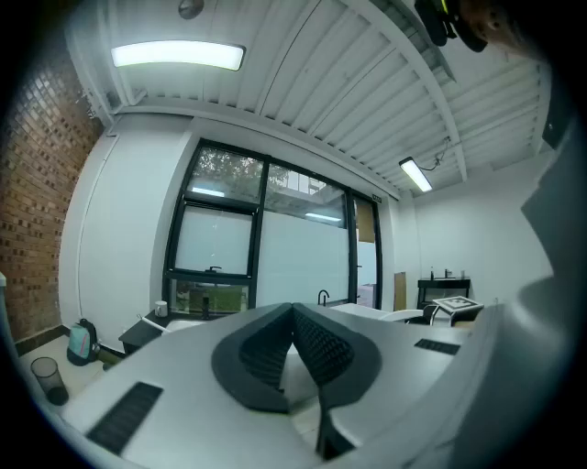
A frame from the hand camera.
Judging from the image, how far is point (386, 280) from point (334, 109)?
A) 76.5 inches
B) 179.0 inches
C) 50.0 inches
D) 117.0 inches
B) 179.0 inches
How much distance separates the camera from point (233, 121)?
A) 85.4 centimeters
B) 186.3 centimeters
B) 186.3 centimeters
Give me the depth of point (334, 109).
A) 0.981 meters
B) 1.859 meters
B) 1.859 meters
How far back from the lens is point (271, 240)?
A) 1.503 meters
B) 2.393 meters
B) 2.393 meters
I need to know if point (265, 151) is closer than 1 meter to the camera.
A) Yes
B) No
B) No
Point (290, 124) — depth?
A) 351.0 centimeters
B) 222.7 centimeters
B) 222.7 centimeters
